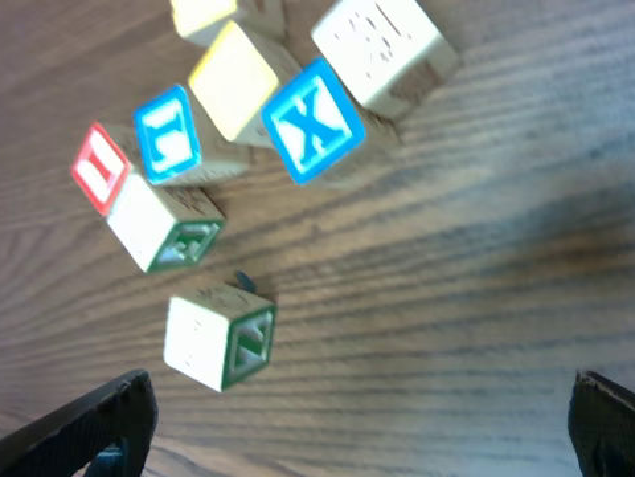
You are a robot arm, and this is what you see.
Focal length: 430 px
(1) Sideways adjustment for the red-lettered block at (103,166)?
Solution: Left: 4.4 inches.
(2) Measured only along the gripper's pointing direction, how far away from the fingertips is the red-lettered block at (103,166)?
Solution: 4.2 inches.
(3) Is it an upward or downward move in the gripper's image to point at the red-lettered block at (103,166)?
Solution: Up.
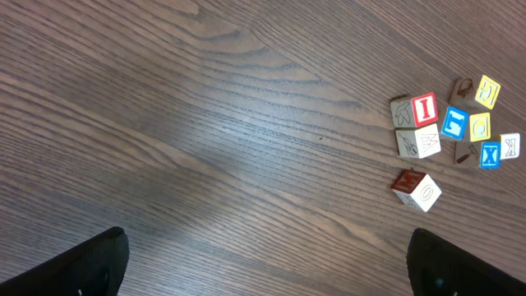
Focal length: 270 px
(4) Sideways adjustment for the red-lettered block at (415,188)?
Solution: Right: 6.2 inches.
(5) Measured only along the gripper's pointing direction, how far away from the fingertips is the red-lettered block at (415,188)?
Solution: 6.2 inches.
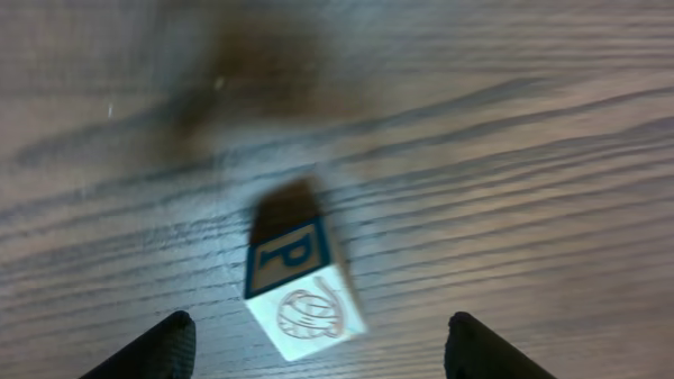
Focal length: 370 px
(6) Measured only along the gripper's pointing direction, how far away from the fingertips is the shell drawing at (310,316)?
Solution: 0.5 inches.
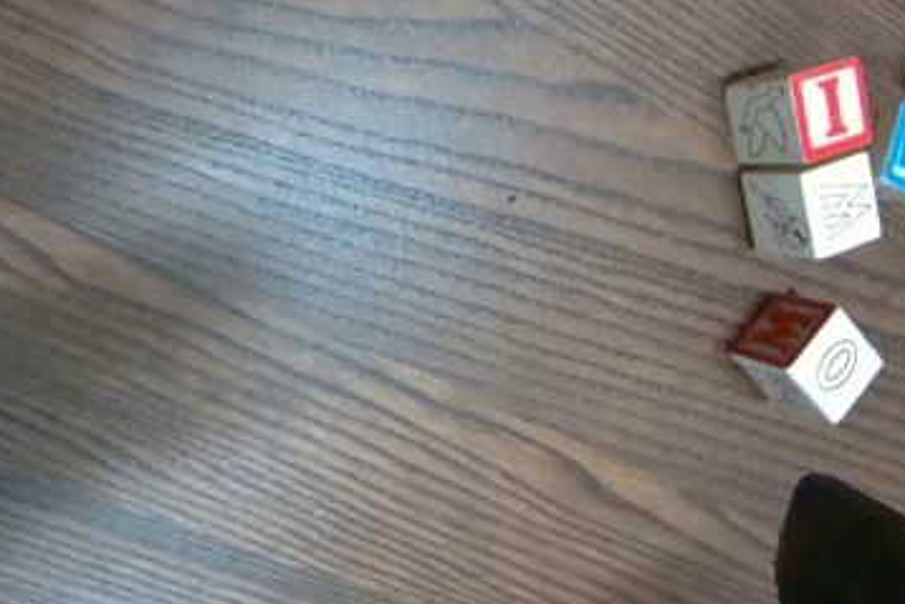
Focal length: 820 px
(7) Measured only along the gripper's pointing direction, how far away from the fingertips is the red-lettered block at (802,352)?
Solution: 6.2 inches.
